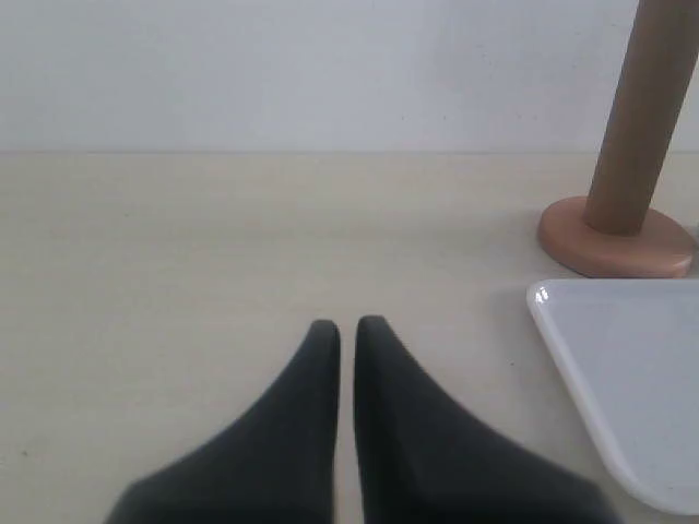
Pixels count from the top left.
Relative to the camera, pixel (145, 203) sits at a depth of 0.56 meters.
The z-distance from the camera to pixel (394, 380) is 0.09 meters.
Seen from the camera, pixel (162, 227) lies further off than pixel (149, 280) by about 0.07 meters.
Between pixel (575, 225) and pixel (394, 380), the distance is 0.45 meters.
